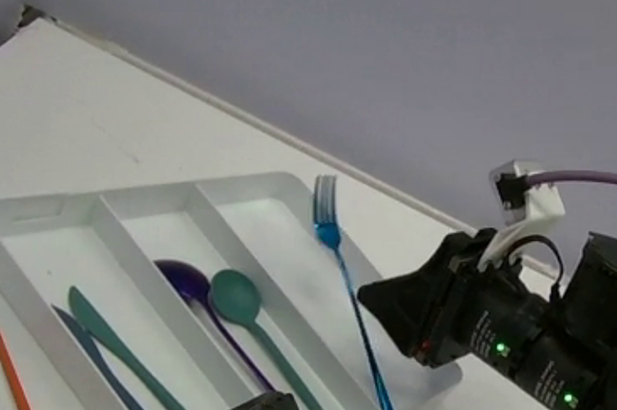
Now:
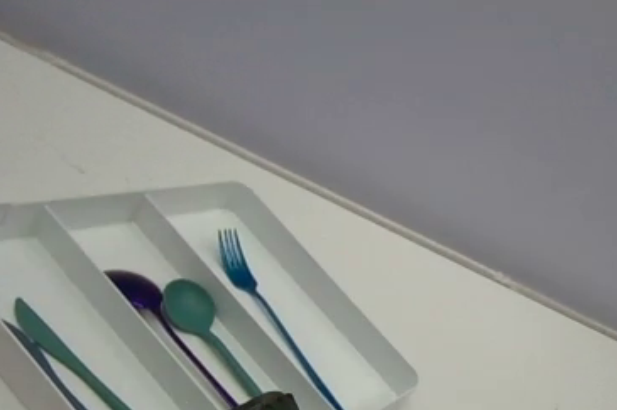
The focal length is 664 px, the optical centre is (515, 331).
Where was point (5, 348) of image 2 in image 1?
[57, 336]
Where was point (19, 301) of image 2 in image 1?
[73, 289]
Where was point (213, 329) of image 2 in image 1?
[259, 321]
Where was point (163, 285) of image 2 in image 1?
[210, 276]
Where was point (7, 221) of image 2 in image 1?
[63, 211]
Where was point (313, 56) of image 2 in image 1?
[364, 45]
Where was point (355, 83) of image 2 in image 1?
[406, 72]
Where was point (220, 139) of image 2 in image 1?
[272, 128]
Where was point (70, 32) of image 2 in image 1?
[129, 23]
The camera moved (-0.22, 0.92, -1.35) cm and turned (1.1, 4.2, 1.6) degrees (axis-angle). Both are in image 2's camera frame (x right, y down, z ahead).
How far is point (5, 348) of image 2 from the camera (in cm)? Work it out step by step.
Match in image 1: (57, 336)
Lens distortion: too large to triangulate
Depth ≈ 39.2 cm
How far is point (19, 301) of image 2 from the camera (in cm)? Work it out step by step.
Match in image 1: (73, 289)
Lens distortion: too large to triangulate
Depth ≈ 43.6 cm
